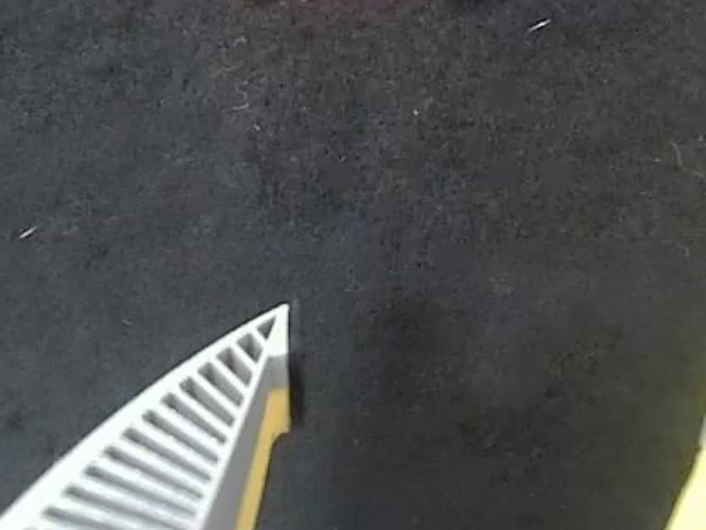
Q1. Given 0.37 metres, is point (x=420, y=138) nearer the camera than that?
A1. yep

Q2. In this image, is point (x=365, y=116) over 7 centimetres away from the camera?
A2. yep

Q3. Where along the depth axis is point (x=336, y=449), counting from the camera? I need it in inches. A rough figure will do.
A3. ~6 inches

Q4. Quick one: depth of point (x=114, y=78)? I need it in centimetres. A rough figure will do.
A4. ~16 centimetres

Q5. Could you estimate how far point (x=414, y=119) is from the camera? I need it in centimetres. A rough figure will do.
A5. ~16 centimetres

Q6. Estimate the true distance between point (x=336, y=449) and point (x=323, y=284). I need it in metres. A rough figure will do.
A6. ~0.03 metres

